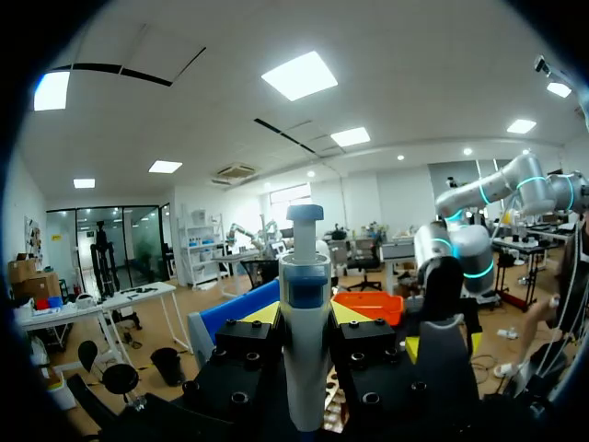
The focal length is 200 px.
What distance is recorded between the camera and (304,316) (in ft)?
0.295

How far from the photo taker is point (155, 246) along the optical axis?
454.8 centimetres

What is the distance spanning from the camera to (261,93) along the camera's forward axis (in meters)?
1.730

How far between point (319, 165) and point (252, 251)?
8.013ft

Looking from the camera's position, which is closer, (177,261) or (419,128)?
(419,128)

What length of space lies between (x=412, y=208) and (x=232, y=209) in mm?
5219

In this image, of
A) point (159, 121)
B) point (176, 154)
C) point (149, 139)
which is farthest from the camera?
point (176, 154)

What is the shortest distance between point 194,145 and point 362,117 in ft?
8.642

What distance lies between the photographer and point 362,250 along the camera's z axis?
3.509m

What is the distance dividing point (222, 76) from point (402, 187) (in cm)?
496.1

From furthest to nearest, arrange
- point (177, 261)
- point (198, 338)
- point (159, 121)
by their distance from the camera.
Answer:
point (177, 261) > point (159, 121) > point (198, 338)

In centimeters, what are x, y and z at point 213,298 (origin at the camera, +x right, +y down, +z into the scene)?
(-168.6, 127.1, 320.4)

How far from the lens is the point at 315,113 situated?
231.3 cm

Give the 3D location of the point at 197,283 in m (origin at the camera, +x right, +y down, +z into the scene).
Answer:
(-2.534, 1.256, 4.051)

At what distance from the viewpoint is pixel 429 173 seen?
4508 mm

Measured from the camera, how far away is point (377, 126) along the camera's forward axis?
2717mm

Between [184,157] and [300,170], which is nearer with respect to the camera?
[184,157]

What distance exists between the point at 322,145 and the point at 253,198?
3629 mm

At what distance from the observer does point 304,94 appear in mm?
1767

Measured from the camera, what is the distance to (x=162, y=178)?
348.1 cm

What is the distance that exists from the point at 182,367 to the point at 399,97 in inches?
150.82

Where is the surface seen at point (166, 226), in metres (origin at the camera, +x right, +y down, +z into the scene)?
(-4.226, -0.135, 4.929)

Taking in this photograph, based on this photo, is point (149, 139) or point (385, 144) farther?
point (385, 144)
